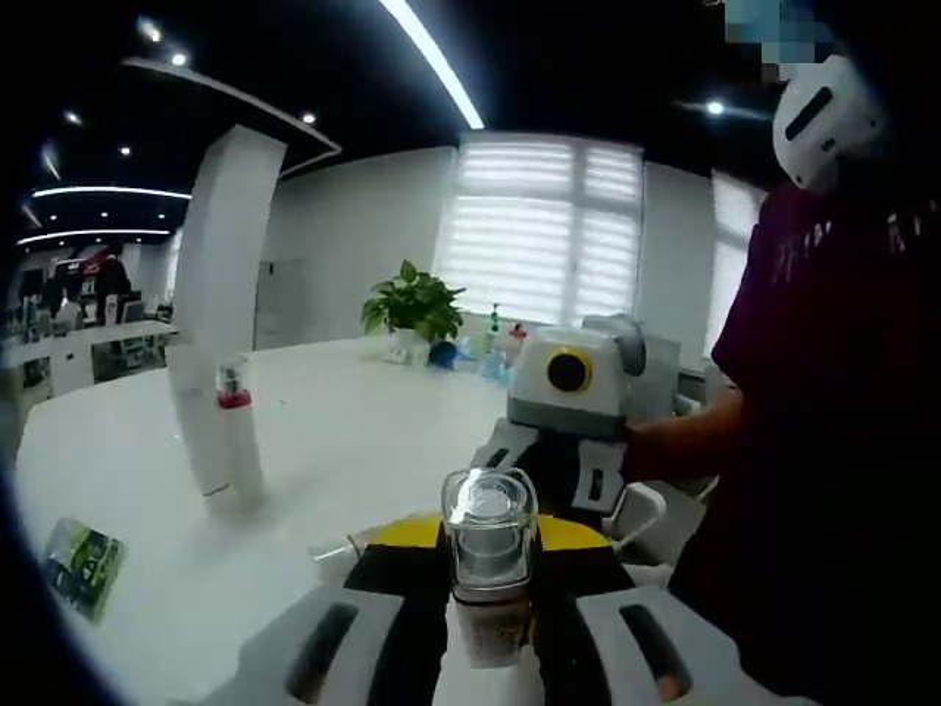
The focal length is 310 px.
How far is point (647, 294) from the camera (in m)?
2.169
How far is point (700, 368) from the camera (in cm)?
210.9
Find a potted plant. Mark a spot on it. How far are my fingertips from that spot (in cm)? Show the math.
Where the fingertips would meet: at (478, 493), depth ~ 12.4 cm
Potted plant: at (413, 305), depth ~ 106.5 cm
Forward = object depth - fingertip depth = 106.5 - 12.4 = 94.1 cm
Right of the fingertips ~ -24.6 cm
Down from the fingertips ~ -29.1 cm
Total distance = sqrt(forward**2 + right**2 + down**2) = sqrt(94.1**2 + (-24.6)**2 + (-29.1)**2) = 101.5 cm
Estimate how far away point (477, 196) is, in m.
2.403
